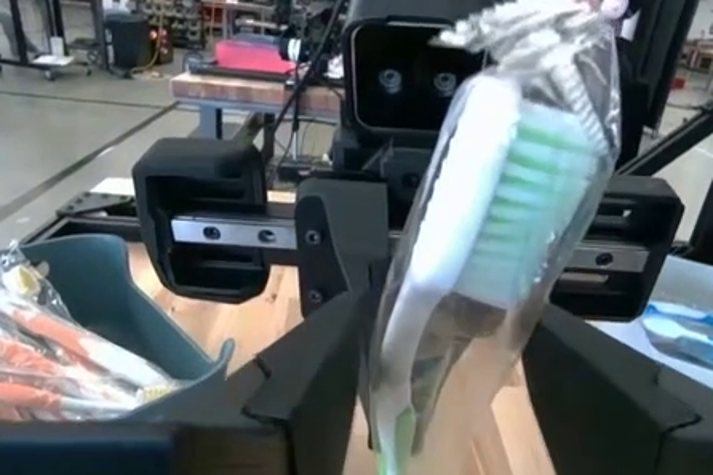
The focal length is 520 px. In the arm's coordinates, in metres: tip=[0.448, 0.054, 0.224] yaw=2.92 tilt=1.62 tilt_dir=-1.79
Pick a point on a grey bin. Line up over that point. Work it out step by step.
Grey bin: pixel (114, 311)
Where the gripper would land: below the image
Gap right in the image ~ -0.213 m
Gap up in the image ~ 0.250 m
Image right, in the arm's axes = (cos(yaw), sin(yaw)) = (cos(2.92), sin(2.92)) = (-0.976, 0.220)
Image up, in the arm's axes = (-sin(yaw), cos(yaw)) = (-0.220, -0.976)
Move = gap right * image right + gap up * image up = -0.213 * (-0.976, 0.220) + 0.250 * (-0.220, -0.976) = (0.153, -0.291) m
Goal = tip + move = (0.448, 0.054) + (0.153, -0.291) = (0.601, -0.237) m
Length of the move = sqrt(0.153**2 + (-0.291)**2) = 0.329 m
Lined up to begin with (within 0.02 m)? 0.329 >= 0.02, so no
